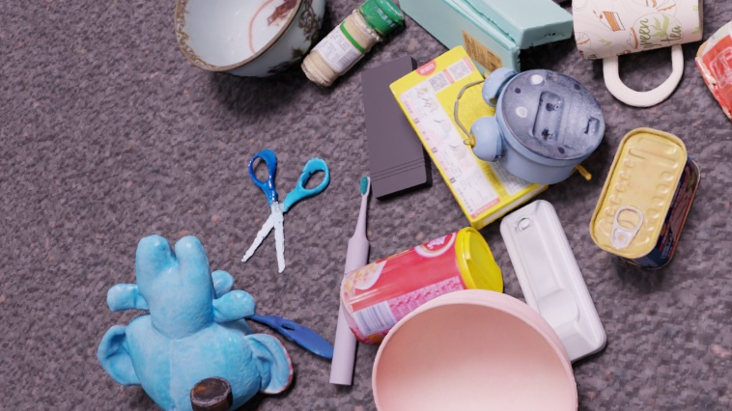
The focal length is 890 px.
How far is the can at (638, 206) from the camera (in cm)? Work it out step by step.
Opposite edges: (672, 133), (624, 260)
Actual size across the line of sight ≈ 10.4 cm
Size in pixels = √((672 - 624)² + (260 - 133)²) = 136 px
Depth = focal length × actual size / size in pixels = 890 × 10.4 / 136 = 68.1 cm
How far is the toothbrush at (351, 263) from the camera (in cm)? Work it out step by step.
Opposite edges: (369, 176), (340, 386)
Actual size across the line of sight ≈ 19.0 cm
Size in pixels = √((369 - 340)² + (386 - 176)²) = 212 px
Depth = focal length × actual size / size in pixels = 890 × 19.0 / 212 = 79.8 cm
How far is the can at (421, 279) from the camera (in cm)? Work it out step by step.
Opposite edges: (345, 316), (492, 254)
Actual size across the line of sight ≈ 13.3 cm
Size in pixels = √((492 - 345)² + (316 - 254)²) = 160 px
Depth = focal length × actual size / size in pixels = 890 × 13.3 / 160 = 74.0 cm
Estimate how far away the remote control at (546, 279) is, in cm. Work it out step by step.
Opposite edges: (520, 207), (582, 358)
Actual size across the line of sight ≈ 13.2 cm
Size in pixels = √((582 - 520)² + (358 - 207)²) = 163 px
Depth = focal length × actual size / size in pixels = 890 × 13.2 / 163 = 72.1 cm
